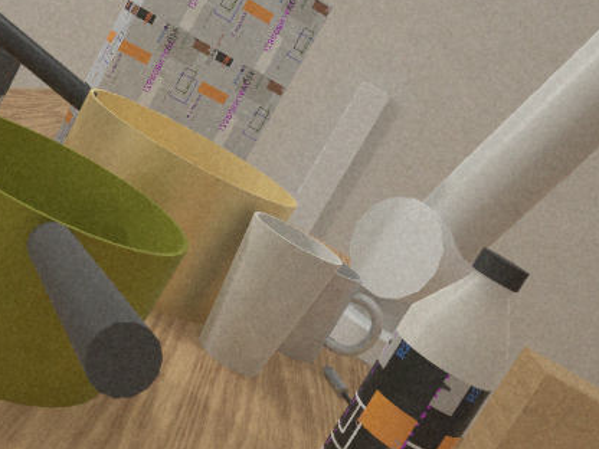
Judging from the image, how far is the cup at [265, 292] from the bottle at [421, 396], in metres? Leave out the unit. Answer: 0.15
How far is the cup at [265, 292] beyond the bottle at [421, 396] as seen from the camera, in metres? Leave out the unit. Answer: 0.10
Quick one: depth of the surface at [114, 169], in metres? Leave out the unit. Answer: 0.62
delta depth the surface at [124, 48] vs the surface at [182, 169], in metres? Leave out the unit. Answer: 0.21
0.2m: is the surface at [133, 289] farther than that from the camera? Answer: Yes
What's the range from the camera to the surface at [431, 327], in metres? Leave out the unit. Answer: 0.50
